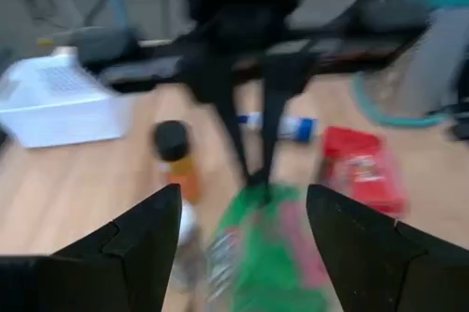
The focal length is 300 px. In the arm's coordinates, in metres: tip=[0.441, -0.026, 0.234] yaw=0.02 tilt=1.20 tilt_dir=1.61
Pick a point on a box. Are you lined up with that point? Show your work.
Box: pixel (265, 242)
Spot straight below the gripper: (247, 245)
Offset right in the picture ≈ 0.008 m
Offset up in the picture ≈ 0.002 m
Picture right, in the arm's axes = (cos(yaw), sin(yaw)) = (cos(0.02), sin(0.02)) = (1.000, 0.020)
Picture up, in the arm's axes = (-sin(yaw), cos(yaw)) = (-0.020, 1.000)
Move = offset right · picture right + offset up · picture up = 0.008 · (1.000, 0.020) + 0.002 · (-0.020, 1.000) = (0.008, 0.002) m
New position = tip + move = (0.441, -0.026) + (0.008, 0.002) = (0.449, -0.024) m
Distance to move = √(0.008² + 0.002²) = 0.008 m
Lined up (within 0.02 m)? 0.008 < 0.02, so yes
